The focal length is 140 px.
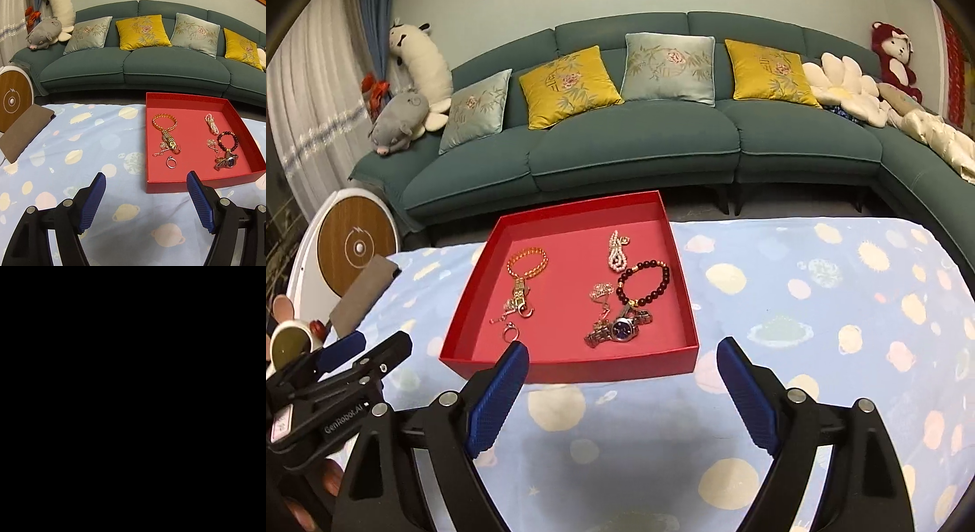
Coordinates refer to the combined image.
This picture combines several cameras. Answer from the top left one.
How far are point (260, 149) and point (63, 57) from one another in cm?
135.6

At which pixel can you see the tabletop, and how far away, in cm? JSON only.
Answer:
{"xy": [101, 145], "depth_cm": 29.4}

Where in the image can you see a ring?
[171, 162]

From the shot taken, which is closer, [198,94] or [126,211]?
[126,211]

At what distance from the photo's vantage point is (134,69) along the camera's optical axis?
79.5cm

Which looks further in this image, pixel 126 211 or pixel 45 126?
pixel 45 126

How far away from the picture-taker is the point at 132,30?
935 mm

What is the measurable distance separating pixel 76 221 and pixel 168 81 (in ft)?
2.807

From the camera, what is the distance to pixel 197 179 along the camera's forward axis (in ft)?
0.312

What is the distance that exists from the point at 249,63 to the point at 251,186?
123.6cm

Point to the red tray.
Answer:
[214,178]

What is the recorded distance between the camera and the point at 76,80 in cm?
86.4

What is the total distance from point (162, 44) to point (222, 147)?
40.20 inches

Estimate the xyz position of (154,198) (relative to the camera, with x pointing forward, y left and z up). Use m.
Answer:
(0.211, -0.033, -0.107)

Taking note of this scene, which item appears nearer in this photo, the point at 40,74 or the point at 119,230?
the point at 119,230

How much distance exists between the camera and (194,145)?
284mm

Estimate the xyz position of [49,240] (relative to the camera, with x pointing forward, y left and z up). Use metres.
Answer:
(0.153, 0.150, -0.179)

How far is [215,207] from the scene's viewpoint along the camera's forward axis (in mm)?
64

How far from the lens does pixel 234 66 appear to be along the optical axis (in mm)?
748
